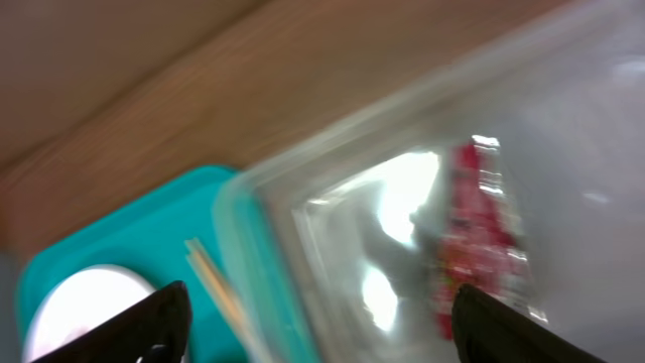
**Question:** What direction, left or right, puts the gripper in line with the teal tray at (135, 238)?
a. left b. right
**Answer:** a.

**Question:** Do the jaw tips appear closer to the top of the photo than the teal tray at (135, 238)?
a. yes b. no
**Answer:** b.

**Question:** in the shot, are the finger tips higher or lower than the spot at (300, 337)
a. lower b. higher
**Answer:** b.

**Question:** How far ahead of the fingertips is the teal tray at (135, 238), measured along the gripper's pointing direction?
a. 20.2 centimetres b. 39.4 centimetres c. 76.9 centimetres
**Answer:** a.

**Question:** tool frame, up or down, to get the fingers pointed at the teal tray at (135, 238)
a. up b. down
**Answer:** b.

